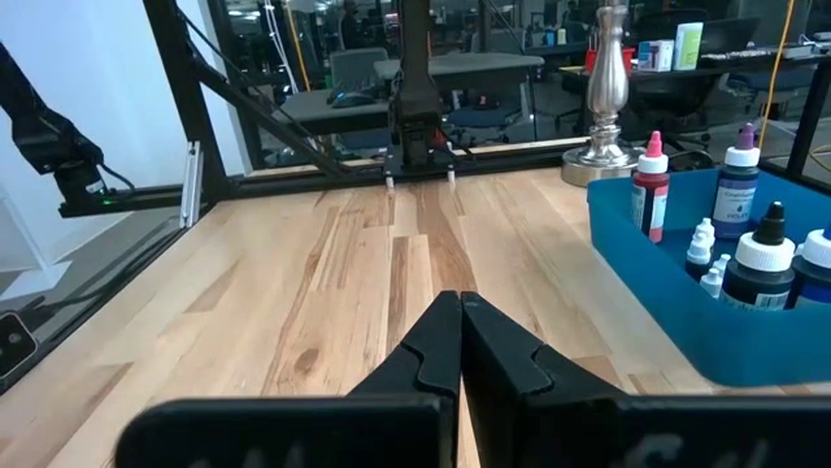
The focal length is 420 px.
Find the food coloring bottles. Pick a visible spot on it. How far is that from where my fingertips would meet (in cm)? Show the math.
Where the fingertips would meet: pixel (462, 307), depth ≈ 10.9 cm
Food coloring bottles: pixel (739, 183), depth ≈ 42.7 cm
Ahead = object depth − fingertip depth = 42.7 − 10.9 = 31.8 cm
Right of the fingertips ≈ 31.5 cm
Down from the fingertips ≈ -7.1 cm
Total distance = √(ahead² + right² + down²) = √(31.8² + 31.5² + (-7.1)²) = 45.3 cm
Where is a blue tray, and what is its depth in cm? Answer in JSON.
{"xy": [674, 311], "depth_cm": 31.3}
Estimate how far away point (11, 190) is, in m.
2.235
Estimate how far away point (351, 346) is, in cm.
35.9
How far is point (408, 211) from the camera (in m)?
0.627
